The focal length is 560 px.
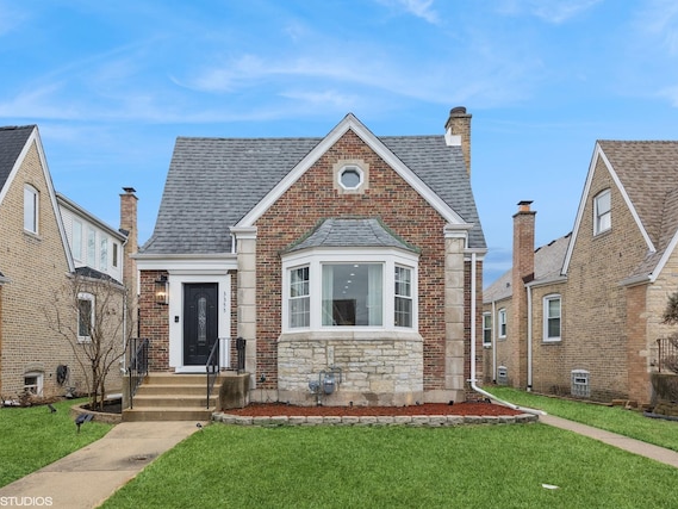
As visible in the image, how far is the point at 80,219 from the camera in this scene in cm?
2085

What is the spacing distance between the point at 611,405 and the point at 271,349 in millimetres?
9551

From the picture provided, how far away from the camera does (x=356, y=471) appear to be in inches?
273

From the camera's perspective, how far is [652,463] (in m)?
7.70

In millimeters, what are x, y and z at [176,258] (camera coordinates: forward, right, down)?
(13683, -3953, 87)

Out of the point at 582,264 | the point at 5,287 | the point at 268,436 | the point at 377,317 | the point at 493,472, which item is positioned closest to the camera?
the point at 493,472

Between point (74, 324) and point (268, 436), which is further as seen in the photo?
point (74, 324)

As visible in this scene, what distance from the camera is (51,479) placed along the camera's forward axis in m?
6.72

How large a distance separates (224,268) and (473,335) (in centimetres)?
632

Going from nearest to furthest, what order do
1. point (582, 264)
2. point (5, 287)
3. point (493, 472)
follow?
1. point (493, 472)
2. point (5, 287)
3. point (582, 264)

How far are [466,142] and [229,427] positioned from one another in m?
11.2

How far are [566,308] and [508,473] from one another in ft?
44.7

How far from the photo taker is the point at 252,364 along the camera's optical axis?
42.9ft

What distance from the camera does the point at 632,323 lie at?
49.1 feet

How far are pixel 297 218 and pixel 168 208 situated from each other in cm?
387

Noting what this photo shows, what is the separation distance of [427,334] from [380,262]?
6.88ft

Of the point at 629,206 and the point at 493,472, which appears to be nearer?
the point at 493,472

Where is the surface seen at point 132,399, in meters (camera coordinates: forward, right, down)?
(11.44, -4.20, 2.96)

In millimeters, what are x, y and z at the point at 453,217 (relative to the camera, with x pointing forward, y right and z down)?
(13214, 2693, -870)

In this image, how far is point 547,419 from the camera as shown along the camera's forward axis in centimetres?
1205

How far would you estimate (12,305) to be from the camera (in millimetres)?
15248

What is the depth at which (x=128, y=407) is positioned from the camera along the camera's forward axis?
38.1ft
